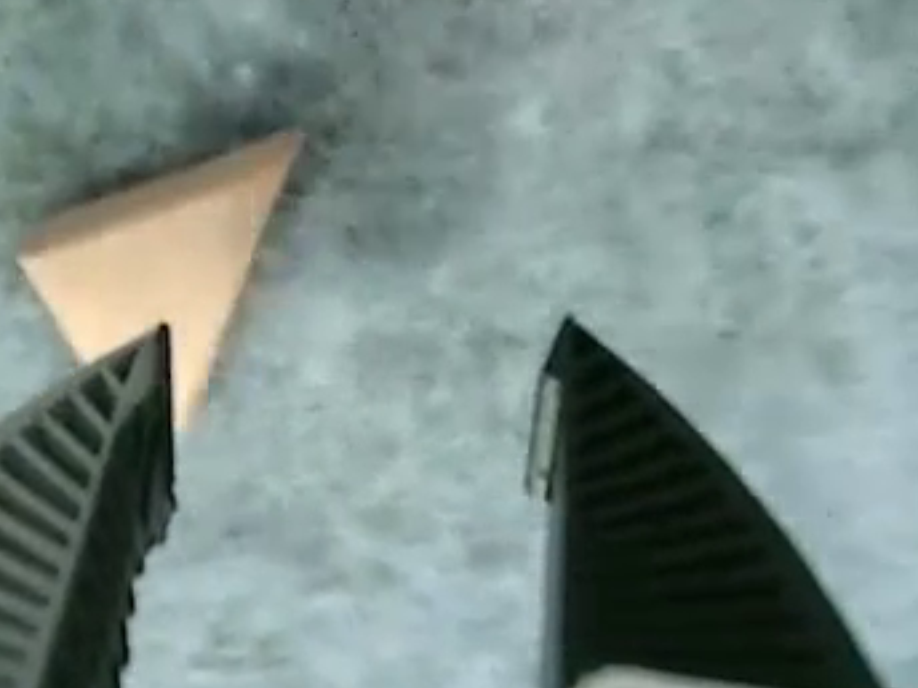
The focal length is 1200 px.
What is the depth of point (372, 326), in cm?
15.4
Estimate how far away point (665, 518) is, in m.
0.094
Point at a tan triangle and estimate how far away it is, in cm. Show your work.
Position in the image: (161, 252)
Edges: (62, 211), (246, 282)
Apparent size = √((246 − 62)² + (282 − 211)²) = 197 px
Real size ≈ 2.4 cm
Depth = focal length × real size ÷ apparent size = 1200 × 2.4 ÷ 197 = 14.6 cm
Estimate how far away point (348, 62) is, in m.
0.140
